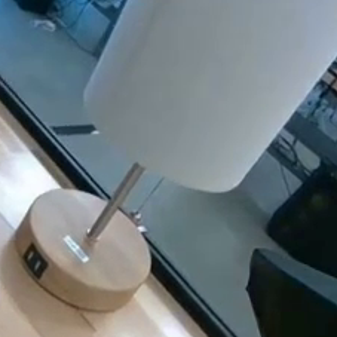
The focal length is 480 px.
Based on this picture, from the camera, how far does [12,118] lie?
643mm

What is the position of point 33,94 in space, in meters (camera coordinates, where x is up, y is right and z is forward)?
(0.409, -0.742, 2.607)

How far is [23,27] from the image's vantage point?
10.684 feet

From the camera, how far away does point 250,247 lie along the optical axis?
9.012 ft

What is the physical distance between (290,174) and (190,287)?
316.3 centimetres

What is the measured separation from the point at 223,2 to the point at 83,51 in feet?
11.15

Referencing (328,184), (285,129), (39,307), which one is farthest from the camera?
(285,129)

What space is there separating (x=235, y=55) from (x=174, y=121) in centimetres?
5.9

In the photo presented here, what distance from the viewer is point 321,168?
293.4 cm

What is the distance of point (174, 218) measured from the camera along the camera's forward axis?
252.7 cm

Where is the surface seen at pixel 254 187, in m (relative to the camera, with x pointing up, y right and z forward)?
(-0.132, 0.557, 3.363)

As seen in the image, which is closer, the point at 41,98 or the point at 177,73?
the point at 177,73

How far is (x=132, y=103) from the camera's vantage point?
352mm

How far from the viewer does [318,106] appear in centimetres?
362.1

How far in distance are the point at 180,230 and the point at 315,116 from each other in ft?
5.57

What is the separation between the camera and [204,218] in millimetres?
2706

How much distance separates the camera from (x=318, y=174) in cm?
292.1

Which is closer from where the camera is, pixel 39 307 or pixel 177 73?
pixel 177 73

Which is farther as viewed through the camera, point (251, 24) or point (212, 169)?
point (212, 169)

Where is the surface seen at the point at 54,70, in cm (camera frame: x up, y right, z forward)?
(61.6, -71.9, 300.6)

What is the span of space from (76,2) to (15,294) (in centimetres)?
347.5

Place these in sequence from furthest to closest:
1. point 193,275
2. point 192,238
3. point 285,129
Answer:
point 285,129 > point 192,238 > point 193,275

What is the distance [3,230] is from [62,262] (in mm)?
79
